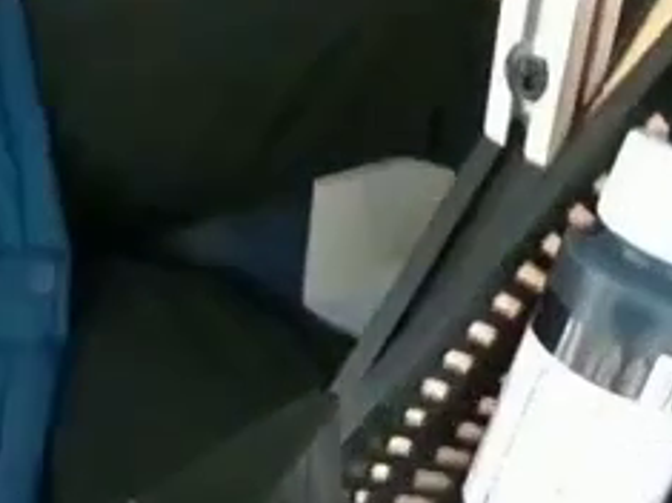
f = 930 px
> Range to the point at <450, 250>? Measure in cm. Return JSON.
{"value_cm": 22.2}
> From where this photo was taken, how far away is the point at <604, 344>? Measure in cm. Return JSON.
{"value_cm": 14.2}
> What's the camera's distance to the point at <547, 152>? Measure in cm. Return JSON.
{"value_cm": 20.8}
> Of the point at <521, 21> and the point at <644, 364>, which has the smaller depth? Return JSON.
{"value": "point at <644, 364>"}
